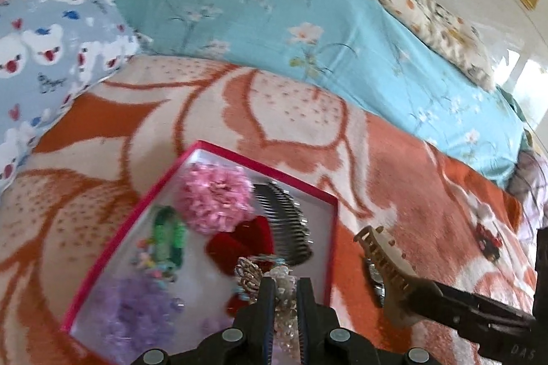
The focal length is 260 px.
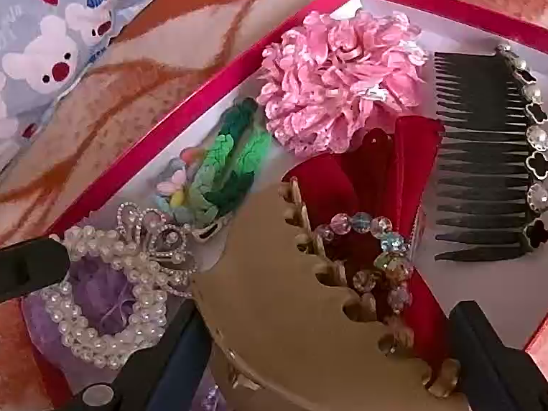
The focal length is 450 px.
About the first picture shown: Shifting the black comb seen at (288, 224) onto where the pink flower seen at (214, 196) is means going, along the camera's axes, 79 mm left, 30 mm up and 29 mm back.
